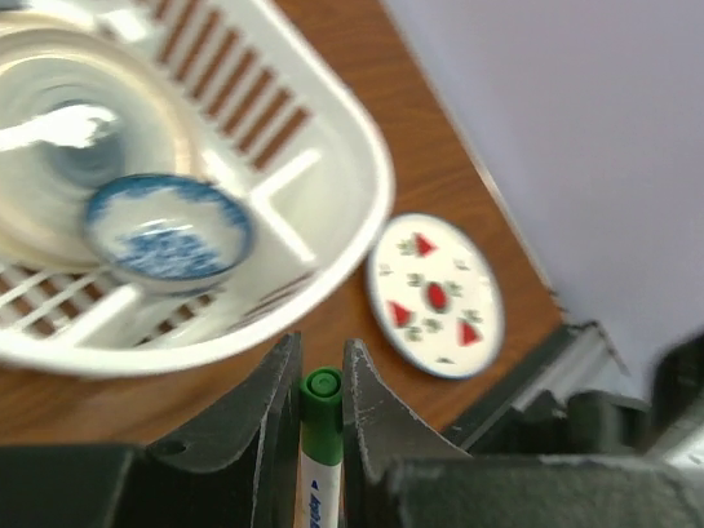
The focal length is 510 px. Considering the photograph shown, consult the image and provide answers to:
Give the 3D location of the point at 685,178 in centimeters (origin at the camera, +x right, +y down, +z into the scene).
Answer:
(44.0, -11.2, 65.9)

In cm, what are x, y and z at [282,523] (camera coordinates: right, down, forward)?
(-1.3, 4.7, 9.0)

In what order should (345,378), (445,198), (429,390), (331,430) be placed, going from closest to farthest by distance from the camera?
(345,378), (331,430), (429,390), (445,198)

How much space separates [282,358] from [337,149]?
338 millimetres

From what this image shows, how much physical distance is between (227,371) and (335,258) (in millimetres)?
160

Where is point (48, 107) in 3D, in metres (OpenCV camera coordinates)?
(-0.232, -0.120, 0.381)

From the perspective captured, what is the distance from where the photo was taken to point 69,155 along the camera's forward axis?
0.387 m

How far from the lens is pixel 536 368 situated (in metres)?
0.683

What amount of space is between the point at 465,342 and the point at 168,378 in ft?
1.149

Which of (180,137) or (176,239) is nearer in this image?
(176,239)

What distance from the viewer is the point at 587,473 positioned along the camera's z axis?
0.108 feet

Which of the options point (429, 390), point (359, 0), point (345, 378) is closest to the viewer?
point (345, 378)

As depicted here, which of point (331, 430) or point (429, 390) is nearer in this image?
point (331, 430)

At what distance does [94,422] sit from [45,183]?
0.181 m

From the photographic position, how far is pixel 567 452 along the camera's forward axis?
1.669 feet

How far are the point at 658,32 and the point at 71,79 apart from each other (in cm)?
67.3

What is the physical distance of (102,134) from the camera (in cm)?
40.7

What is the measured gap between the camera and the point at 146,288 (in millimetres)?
328

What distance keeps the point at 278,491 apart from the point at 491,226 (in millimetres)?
706

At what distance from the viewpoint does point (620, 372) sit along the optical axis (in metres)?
0.785

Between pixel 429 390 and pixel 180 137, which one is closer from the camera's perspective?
pixel 180 137

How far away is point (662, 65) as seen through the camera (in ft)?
2.106

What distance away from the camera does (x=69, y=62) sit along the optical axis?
394mm
